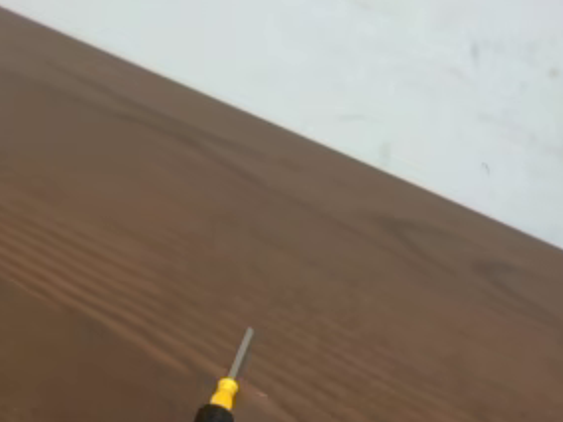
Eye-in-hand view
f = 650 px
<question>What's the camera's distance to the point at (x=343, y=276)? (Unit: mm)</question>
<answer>The point at (x=343, y=276) sits about 451 millimetres away.</answer>
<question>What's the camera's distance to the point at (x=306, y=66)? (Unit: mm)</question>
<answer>The point at (x=306, y=66) sits about 598 millimetres away.</answer>
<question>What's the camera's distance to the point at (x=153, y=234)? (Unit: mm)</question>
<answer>The point at (x=153, y=234) sits about 428 millimetres away.</answer>
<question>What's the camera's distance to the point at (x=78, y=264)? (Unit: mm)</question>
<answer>The point at (x=78, y=264) sits about 380 millimetres away.</answer>
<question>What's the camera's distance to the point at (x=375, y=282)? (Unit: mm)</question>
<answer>The point at (x=375, y=282) sits about 458 millimetres away.</answer>
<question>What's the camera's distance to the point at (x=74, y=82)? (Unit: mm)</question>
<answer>The point at (x=74, y=82) sits about 593 millimetres away.</answer>
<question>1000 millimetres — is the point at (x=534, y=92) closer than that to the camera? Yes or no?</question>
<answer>yes</answer>
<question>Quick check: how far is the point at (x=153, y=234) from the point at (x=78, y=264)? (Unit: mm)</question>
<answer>They're about 62 millimetres apart.</answer>
